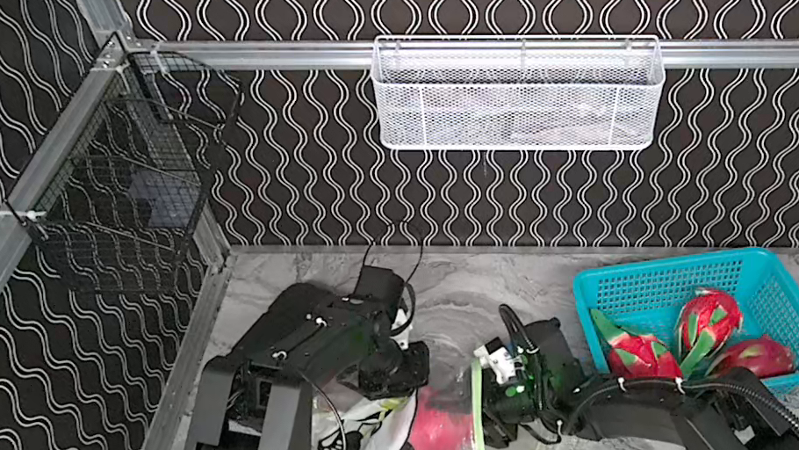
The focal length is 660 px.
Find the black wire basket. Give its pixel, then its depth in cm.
(134, 182), 92.7 cm
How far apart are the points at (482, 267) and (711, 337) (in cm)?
42.8
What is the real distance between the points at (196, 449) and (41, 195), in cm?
40.4
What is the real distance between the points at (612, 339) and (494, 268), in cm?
30.0
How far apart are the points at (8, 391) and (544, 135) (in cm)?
73.0
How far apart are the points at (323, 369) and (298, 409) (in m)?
0.098
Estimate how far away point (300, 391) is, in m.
0.551
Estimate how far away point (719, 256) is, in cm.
108.3
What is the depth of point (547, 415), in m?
0.821
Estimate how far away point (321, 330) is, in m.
0.682
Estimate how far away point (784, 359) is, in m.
0.978
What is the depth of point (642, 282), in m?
1.089
